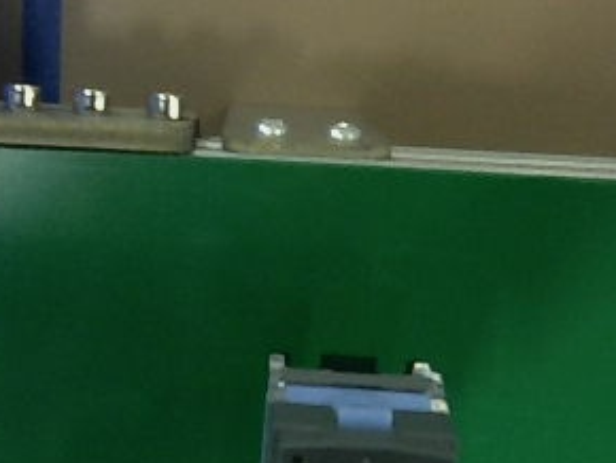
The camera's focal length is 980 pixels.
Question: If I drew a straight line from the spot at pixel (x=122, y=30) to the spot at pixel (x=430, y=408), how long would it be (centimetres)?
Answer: 14 centimetres.

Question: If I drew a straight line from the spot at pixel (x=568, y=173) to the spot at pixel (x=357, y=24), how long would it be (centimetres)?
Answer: 8 centimetres.

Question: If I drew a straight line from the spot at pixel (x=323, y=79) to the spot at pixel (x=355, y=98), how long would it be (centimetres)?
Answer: 1 centimetre.

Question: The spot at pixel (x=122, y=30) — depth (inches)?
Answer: 10 inches.

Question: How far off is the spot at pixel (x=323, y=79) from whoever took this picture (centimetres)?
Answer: 26 centimetres.

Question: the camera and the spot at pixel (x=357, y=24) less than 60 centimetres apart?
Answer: Yes.

